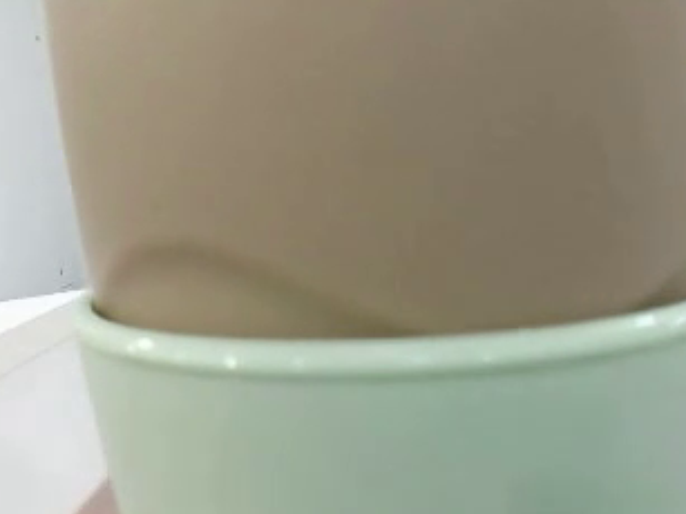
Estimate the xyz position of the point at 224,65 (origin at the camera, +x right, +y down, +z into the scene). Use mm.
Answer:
(-10, -16, 64)

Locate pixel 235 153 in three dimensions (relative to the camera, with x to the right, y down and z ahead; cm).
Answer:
(-0.9, -0.9, 6.6)

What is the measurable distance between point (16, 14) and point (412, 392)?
348.4 centimetres

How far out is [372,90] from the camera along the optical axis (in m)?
0.062

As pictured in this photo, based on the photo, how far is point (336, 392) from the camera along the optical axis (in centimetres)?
6.5

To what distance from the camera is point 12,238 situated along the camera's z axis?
294.6 centimetres

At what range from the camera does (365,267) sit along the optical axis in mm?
66

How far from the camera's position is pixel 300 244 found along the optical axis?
0.218 ft

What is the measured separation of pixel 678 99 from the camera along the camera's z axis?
0.067m

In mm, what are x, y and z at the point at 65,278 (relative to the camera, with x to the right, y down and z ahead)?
(-1234, 71, 3485)

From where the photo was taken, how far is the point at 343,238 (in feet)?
0.215

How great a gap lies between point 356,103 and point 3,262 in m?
3.076

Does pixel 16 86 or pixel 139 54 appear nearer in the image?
pixel 139 54

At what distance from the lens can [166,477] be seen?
0.245 ft

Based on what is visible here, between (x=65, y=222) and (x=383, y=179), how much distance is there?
373.9 cm

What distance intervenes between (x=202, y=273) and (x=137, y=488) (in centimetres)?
2.6

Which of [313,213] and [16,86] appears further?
[16,86]

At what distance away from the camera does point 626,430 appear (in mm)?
67
